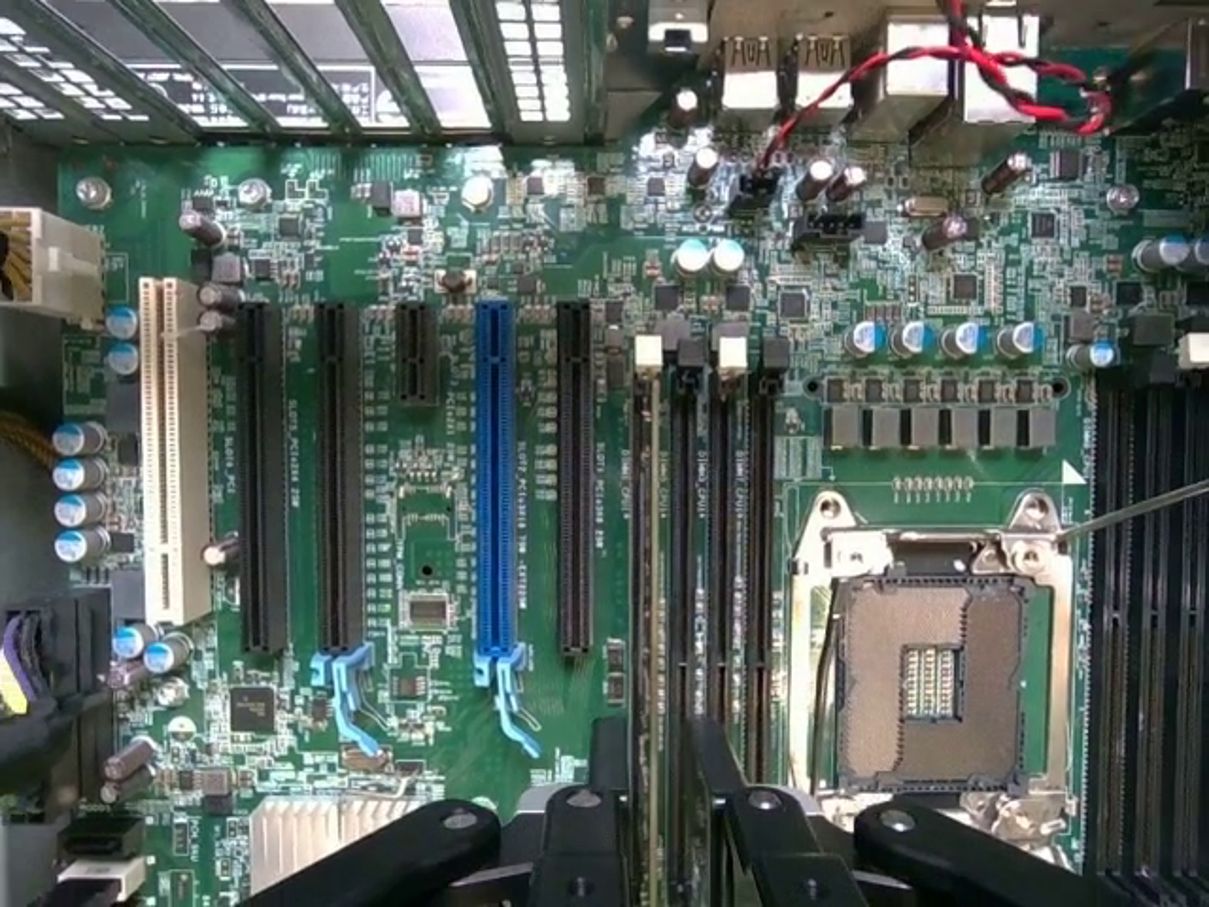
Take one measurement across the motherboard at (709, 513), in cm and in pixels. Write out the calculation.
Actual span ~ 27.2 cm
Endpoints: (61, 516), (1089, 512)
Span in the image = sqrt((1089 - 61)**2 + (516 - 512)**2) = 1028 px
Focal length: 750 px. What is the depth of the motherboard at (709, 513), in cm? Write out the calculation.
Distance from the camera = focal length * actual span / span in the image = 750 * 27.2 / 1028 = 19.8 cm
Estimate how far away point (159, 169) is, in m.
0.195
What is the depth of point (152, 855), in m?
0.200
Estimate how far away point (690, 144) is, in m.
0.196
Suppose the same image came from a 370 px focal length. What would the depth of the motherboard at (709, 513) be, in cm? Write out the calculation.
Distance from the camera = focal length * actual span / span in the image = 370 * 27.2 / 1028 = 9.8 cm
